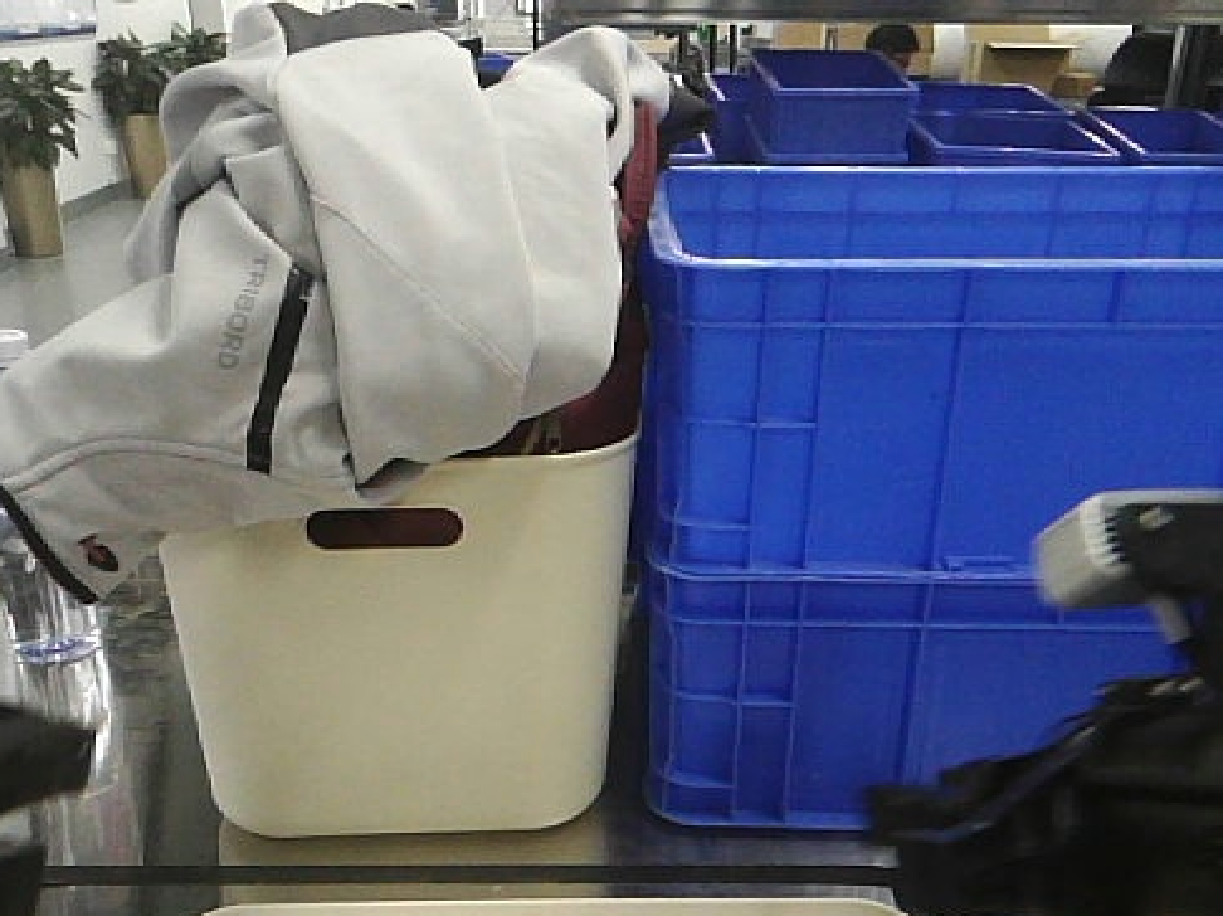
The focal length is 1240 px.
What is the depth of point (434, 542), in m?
0.621
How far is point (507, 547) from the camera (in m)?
0.619
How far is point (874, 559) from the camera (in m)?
0.633
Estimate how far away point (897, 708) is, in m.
0.673
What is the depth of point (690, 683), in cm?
67.5
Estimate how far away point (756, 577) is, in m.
0.634
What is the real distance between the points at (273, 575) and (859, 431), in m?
0.298
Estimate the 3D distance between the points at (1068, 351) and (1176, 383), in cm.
5.5
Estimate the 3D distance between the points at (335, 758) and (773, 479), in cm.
27.5
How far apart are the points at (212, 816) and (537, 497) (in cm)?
28.9
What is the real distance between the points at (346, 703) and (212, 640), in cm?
7.5
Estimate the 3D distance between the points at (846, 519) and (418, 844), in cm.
29.8
